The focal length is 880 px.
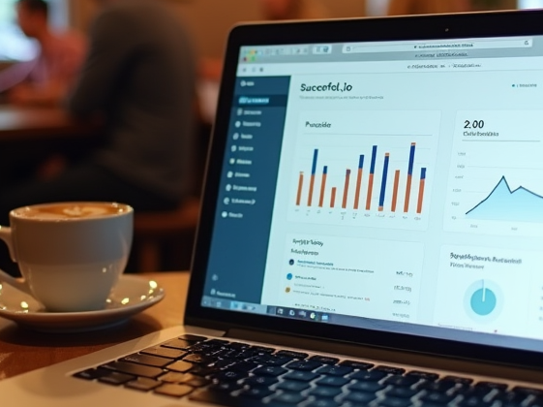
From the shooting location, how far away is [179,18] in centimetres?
278

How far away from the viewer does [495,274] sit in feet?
2.03

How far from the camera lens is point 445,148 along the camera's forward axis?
0.66m

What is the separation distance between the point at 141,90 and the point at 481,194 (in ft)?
6.90

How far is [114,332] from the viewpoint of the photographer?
31.0 inches

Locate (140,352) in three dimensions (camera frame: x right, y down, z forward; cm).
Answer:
(-10, 11, 67)

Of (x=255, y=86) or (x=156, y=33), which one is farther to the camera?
(x=156, y=33)

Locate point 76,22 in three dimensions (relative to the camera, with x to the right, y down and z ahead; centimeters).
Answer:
(-110, -103, 506)

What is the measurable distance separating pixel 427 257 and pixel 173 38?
2.10 meters

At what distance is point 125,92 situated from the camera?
2.68 m

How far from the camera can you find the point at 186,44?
2709 millimetres

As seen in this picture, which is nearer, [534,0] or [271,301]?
[271,301]

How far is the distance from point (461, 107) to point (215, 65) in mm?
4567

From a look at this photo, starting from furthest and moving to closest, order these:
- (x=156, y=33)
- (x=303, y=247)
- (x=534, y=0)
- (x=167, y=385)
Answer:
(x=534, y=0) > (x=156, y=33) > (x=303, y=247) > (x=167, y=385)

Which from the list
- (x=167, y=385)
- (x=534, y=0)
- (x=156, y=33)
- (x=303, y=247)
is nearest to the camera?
(x=167, y=385)

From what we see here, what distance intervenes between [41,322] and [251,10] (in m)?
5.31

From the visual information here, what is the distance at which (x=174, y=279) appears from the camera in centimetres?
99

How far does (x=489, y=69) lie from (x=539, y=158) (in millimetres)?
86

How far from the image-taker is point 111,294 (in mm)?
865

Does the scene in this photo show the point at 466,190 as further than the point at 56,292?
No

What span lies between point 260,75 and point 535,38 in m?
0.24

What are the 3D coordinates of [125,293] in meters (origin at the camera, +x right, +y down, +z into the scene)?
(-0.14, 0.09, 0.88)

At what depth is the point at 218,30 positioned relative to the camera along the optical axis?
5.75 meters
